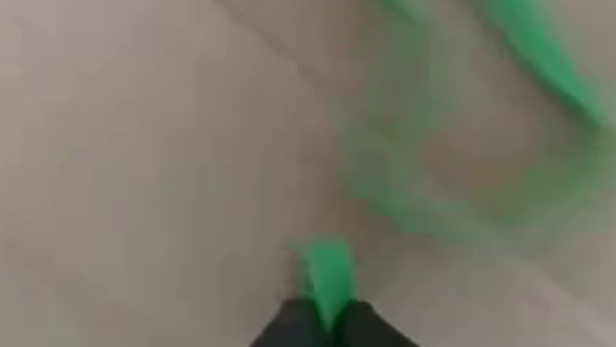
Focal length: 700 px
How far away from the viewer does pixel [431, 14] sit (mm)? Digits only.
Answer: 101
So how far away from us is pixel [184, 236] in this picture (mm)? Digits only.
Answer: 107
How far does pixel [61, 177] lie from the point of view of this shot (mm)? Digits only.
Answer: 103
